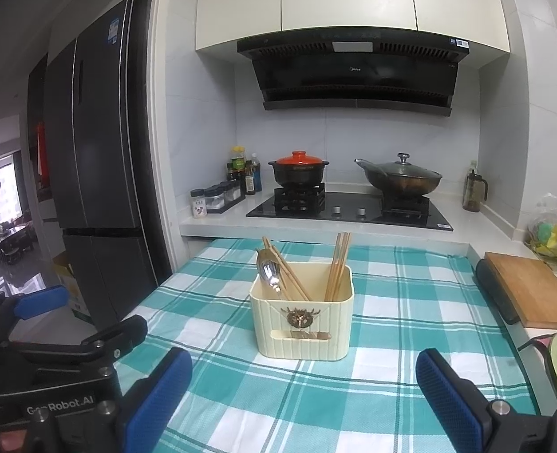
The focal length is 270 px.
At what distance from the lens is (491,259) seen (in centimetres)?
53.8

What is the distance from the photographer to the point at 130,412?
63 millimetres

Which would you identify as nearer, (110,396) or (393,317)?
(110,396)

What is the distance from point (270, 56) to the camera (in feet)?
3.313

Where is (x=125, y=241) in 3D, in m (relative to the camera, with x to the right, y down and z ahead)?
(-0.668, 0.042, 1.059)

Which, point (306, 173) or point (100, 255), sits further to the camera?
point (100, 255)

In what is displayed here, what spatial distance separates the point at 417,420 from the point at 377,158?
46.61 inches

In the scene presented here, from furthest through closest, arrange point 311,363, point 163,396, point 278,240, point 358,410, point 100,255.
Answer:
point 100,255 > point 278,240 > point 311,363 > point 358,410 > point 163,396

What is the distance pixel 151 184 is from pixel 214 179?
1.201 ft

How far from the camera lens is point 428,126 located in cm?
110.7

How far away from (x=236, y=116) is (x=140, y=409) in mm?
1491

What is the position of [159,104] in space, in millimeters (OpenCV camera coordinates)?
(-420, -440, 825)

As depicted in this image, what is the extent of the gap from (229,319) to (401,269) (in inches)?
18.26

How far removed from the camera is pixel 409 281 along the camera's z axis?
62.1 centimetres

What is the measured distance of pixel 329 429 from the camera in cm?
28.4

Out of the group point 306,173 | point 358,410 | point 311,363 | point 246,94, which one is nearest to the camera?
point 358,410

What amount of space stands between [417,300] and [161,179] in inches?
34.40

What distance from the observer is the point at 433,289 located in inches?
22.65

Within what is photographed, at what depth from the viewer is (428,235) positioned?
76.2 cm

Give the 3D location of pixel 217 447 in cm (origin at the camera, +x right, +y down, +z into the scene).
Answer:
(-9.0, 28.4, 26.6)

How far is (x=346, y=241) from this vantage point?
0.485 meters

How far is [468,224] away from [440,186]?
1.289 feet
